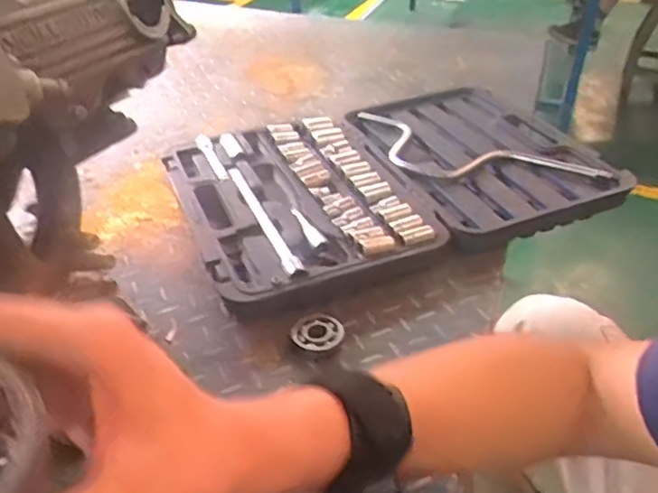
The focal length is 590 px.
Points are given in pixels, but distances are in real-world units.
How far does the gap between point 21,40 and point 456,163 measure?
2.084 ft

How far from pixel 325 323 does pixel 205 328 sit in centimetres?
13.2

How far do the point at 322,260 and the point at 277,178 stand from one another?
8.05 inches

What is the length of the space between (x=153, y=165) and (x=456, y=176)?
18.53 inches

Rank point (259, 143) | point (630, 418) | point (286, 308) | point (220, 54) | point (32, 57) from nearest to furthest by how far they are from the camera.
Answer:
point (630, 418)
point (32, 57)
point (286, 308)
point (259, 143)
point (220, 54)

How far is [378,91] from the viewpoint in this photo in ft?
3.76

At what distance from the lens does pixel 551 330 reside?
22.13 inches

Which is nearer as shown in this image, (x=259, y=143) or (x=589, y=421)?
(x=589, y=421)

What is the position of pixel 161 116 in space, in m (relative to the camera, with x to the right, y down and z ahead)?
(-0.304, -0.235, 1.074)

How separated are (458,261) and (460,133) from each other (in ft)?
1.00

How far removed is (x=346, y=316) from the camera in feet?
2.13

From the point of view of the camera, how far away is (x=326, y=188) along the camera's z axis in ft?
2.58

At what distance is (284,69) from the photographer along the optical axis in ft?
4.27

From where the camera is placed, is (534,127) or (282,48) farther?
(282,48)

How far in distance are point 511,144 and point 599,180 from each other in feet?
0.51

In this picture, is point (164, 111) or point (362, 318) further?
point (164, 111)

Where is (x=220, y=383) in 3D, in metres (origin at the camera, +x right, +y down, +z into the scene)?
(-0.108, 0.136, 0.588)

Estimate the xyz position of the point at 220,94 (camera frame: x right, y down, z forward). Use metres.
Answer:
(-0.214, -0.301, 1.172)

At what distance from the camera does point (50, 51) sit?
406 millimetres

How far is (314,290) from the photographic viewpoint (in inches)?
24.97

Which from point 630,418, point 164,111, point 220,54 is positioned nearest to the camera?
point 630,418

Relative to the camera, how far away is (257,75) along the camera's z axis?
1251mm

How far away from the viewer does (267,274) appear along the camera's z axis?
64.1cm
